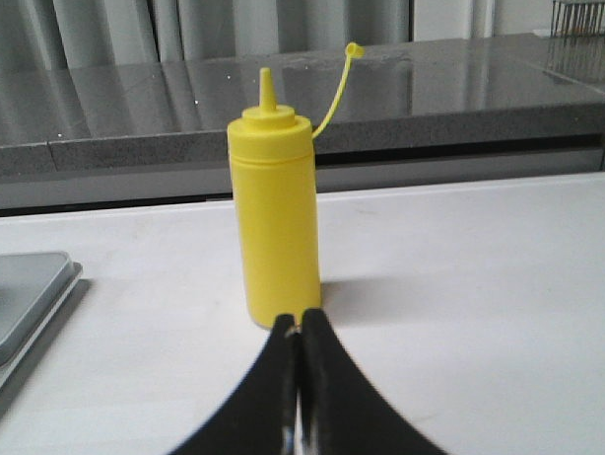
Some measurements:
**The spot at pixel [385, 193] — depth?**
approximately 0.609 m

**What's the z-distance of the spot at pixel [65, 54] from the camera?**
approximately 1.106 m

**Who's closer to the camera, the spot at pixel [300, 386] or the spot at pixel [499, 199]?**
the spot at pixel [300, 386]

